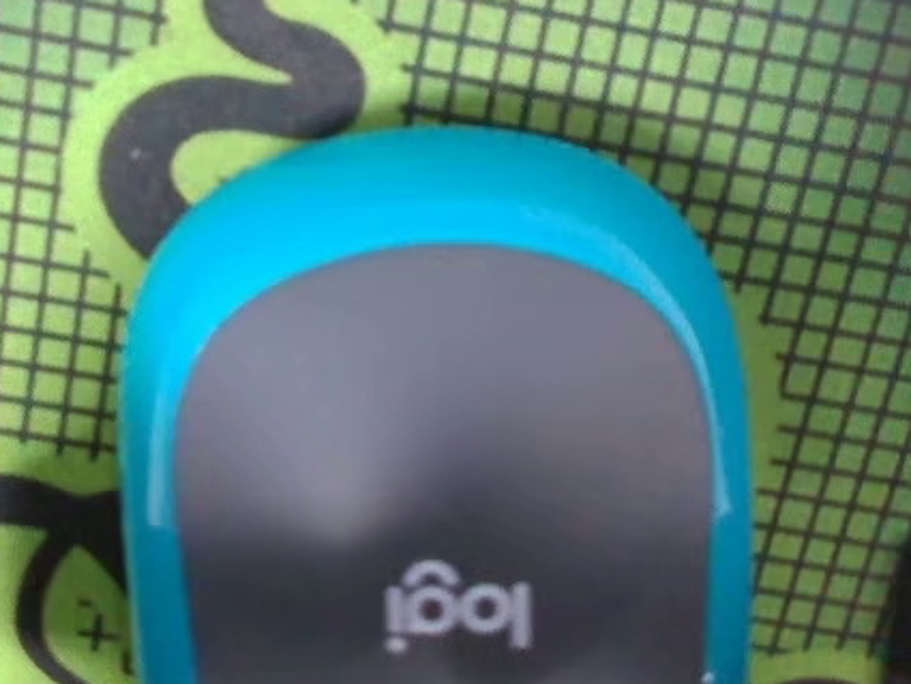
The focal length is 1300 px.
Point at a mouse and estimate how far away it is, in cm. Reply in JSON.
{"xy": [434, 513], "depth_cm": 9.8}
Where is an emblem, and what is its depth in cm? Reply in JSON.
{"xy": [262, 41], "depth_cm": 12.2}
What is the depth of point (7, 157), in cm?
12.5
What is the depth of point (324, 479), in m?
0.099
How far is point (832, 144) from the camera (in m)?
0.126
